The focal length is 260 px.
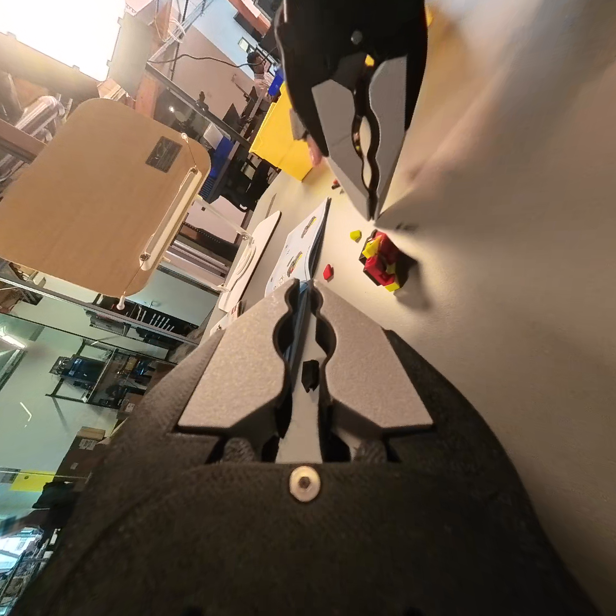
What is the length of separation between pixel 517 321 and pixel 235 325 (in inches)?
4.54

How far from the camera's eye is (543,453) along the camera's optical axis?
0.086 metres

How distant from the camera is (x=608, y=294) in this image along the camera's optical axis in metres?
0.089

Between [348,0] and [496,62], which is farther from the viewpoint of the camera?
[496,62]

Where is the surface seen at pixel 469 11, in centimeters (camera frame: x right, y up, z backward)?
(15.6, 28.7, -24.9)

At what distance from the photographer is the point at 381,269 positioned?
6.42 inches

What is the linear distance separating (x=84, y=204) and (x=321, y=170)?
399 millimetres

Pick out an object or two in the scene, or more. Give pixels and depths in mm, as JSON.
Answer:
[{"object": "yellow bin", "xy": [280, 146], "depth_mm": 432}]

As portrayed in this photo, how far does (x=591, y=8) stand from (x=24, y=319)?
5.571 meters

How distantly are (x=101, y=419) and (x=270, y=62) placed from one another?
21.768 feet

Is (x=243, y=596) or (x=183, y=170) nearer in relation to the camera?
(x=243, y=596)

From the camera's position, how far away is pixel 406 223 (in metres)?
0.192

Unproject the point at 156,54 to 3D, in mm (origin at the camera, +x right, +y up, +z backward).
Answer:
(-2863, 4780, -4871)

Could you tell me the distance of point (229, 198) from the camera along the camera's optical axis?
287.5 cm

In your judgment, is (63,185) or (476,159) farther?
(63,185)

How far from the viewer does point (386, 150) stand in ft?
0.618

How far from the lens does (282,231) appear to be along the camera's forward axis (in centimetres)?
45.2

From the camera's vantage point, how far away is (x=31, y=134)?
248.7 cm
